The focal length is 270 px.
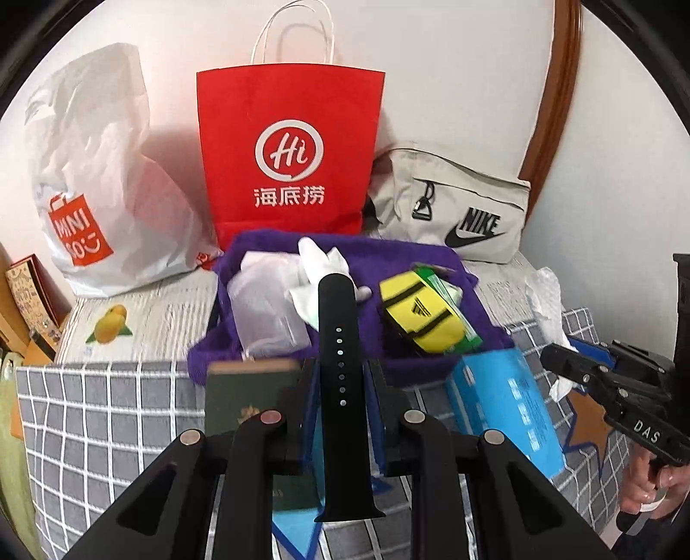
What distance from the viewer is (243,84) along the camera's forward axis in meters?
0.211

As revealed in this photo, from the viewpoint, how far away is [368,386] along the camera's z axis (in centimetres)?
10.5

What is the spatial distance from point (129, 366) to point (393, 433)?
28.0cm

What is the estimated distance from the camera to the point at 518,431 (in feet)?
0.585

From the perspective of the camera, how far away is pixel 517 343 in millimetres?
316

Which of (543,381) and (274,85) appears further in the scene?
(543,381)

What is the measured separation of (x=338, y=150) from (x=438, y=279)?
21.5 cm

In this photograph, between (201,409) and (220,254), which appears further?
(220,254)

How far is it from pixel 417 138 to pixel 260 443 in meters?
0.538

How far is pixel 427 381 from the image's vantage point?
269 millimetres

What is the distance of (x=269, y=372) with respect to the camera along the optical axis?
0.645 ft

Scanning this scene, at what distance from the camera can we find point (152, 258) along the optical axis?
27.7cm

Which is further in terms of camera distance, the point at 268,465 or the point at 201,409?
the point at 201,409

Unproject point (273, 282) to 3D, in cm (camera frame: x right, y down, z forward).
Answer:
(-7.2, -1.8, 28.1)

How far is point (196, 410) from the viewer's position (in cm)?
21.2

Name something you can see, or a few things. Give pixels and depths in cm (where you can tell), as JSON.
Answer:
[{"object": "wall", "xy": [453, 65]}, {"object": "red bag", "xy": [290, 151], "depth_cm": 28.9}]

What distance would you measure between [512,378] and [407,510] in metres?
0.162

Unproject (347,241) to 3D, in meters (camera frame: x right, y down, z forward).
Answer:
(0.011, -0.084, 0.378)
